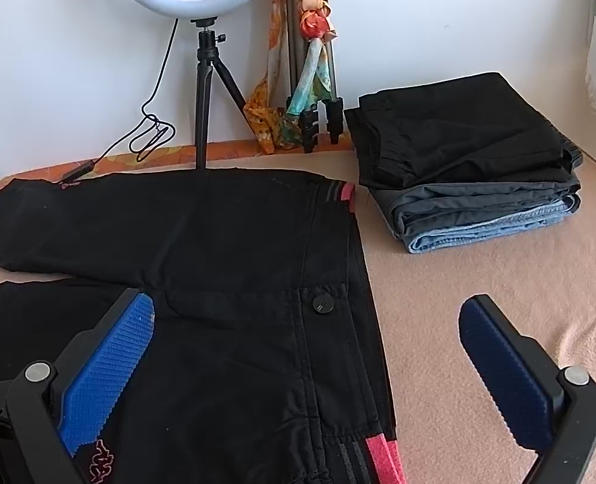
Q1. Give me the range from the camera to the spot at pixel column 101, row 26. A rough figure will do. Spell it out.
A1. Four hundred sixty-five millimetres.

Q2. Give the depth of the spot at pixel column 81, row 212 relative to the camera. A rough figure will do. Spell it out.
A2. Four hundred forty millimetres.

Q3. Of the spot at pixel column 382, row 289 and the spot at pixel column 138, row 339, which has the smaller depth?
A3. The spot at pixel column 138, row 339.

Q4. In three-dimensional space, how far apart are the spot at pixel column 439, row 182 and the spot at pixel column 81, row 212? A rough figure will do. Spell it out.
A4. Four hundred forty-three millimetres.

